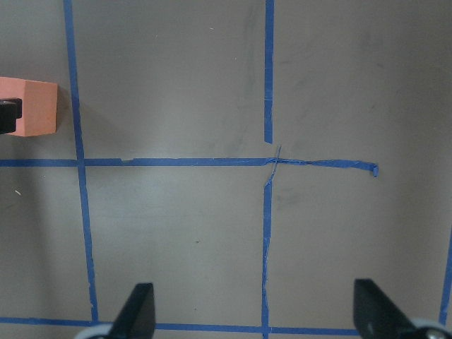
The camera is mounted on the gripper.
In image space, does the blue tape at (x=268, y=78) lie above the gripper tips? Yes.
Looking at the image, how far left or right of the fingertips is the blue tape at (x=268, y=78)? Right by 3.5 cm.
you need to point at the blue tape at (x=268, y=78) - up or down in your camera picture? Up.
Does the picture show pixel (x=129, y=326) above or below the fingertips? Below.
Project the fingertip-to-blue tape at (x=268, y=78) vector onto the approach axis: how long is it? About 24.9 cm.
